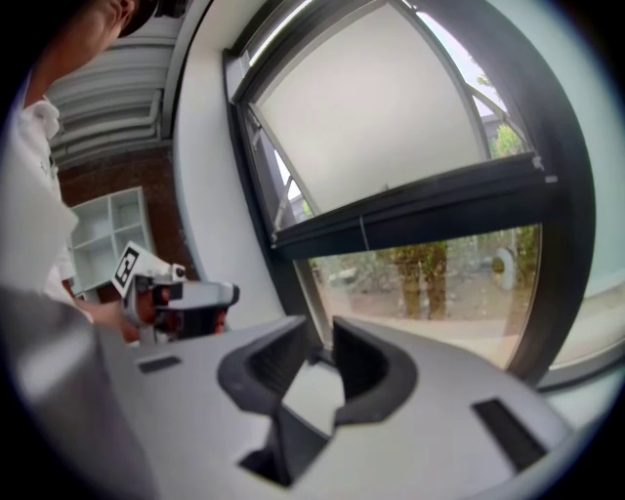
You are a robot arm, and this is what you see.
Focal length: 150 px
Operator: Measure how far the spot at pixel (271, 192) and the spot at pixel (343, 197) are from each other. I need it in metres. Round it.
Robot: Straight line: 0.34 metres.
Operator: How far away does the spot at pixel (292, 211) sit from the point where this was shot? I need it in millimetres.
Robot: The spot at pixel (292, 211) sits about 811 millimetres away.
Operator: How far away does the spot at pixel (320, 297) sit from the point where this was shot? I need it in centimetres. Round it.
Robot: About 84 centimetres.
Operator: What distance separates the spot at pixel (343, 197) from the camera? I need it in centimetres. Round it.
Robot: It's about 69 centimetres away.
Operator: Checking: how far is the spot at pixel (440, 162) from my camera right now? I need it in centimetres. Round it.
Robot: 39 centimetres from the camera.
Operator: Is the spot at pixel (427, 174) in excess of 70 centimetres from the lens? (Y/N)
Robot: N
